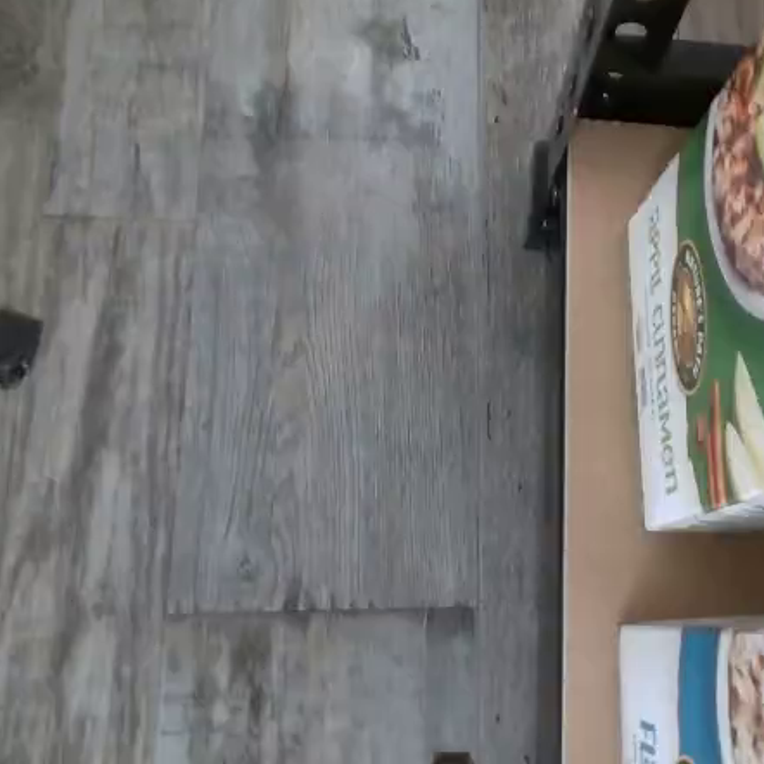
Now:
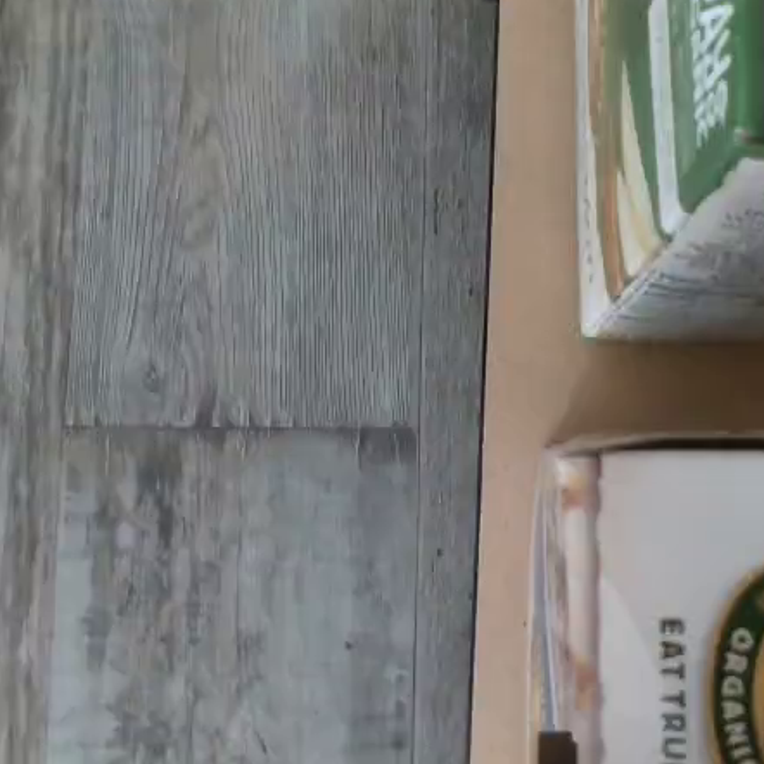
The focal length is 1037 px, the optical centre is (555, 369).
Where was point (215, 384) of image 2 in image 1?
[300, 573]
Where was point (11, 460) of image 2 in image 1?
[116, 647]
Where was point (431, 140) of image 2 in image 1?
[483, 362]
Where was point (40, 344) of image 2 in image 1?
[145, 541]
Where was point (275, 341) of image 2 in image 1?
[353, 534]
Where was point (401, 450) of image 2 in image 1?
[463, 627]
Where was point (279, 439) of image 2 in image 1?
[356, 621]
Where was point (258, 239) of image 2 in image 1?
[338, 446]
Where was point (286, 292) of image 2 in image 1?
[362, 491]
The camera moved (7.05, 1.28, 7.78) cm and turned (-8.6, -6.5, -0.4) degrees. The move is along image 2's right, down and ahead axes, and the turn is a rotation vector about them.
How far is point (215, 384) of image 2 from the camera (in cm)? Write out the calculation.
Match in image 1: (300, 573)
Lens distortion: small
Corrected for the turn = (300, 573) rotated by (8.6, 6.5, 0.4) degrees = (425, 411)
Shift in x = 425 − 215 = 210 px
Pixels from centre = 425 − 555 = -130 px
Depth = (focal length × move right − pixels from centre × move ahead) / shift = (1037 × 7.05 − (-130) × 7.78) / 210 = (7310.85 − (-1011.4)) / 210 = 8322.25 / 210 = 39.6 cm
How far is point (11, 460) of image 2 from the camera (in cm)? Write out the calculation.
Match in image 1: (116, 647)
Lens distortion: small
Corrected for the turn = (116, 647) rotated by (8.6, 6.5, 0.4) degrees = (258, 475)
Shift in x = 258 − 11 = 247 px
Pixels from centre = 258 − 555 = -297 px
Depth = (focal length × move right − pixels from centre × move ahead) / shift = (1037 × 7.05 − (-297) × 7.78) / 247 = (7310.85 − (-2310.66)) / 247 = 9621.51 / 247 = 39.0 cm
